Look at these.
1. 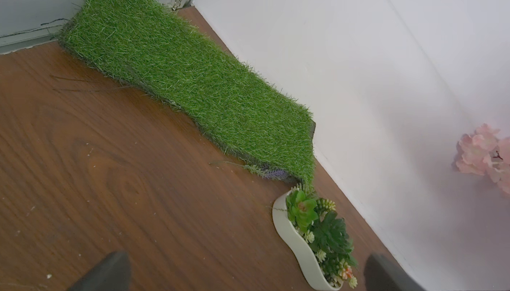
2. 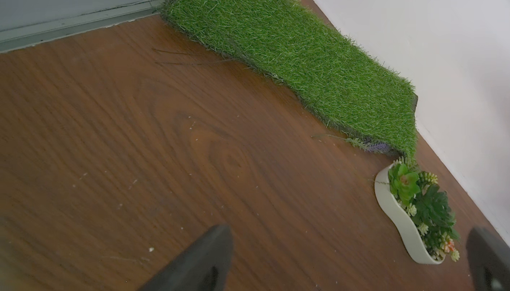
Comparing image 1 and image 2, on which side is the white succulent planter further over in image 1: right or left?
left
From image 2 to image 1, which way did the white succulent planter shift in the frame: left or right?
left
